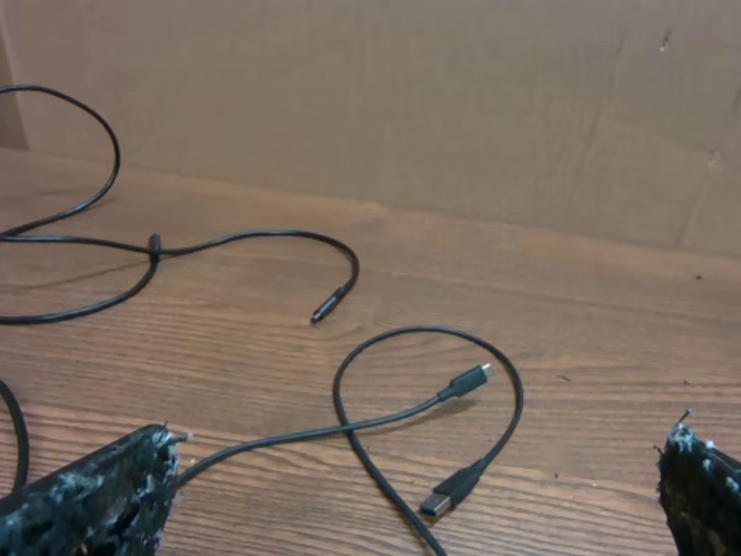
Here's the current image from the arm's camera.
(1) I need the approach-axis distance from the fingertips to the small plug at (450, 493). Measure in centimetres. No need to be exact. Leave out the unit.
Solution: 13
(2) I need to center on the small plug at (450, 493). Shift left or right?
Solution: right
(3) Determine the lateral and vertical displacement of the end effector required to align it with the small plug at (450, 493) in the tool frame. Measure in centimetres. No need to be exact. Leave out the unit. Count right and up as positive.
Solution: 1, -16
